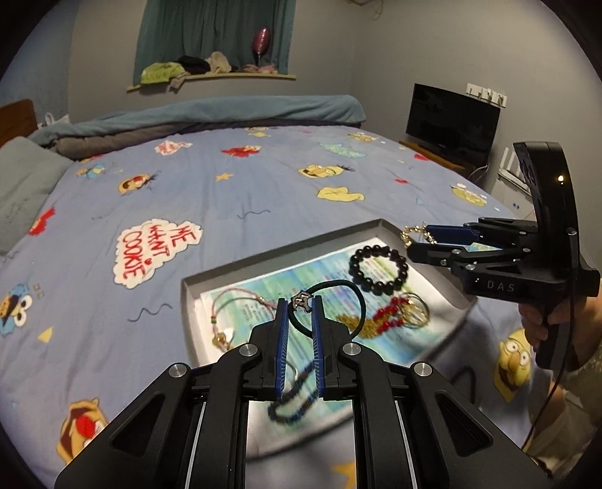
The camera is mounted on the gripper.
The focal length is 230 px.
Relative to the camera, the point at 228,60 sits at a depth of 1819 mm.
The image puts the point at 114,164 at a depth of 559 mm.
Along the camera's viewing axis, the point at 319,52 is 1748 mm out.
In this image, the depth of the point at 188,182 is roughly 475 mm.
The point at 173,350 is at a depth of 189 mm.
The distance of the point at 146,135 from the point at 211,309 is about 944 mm.
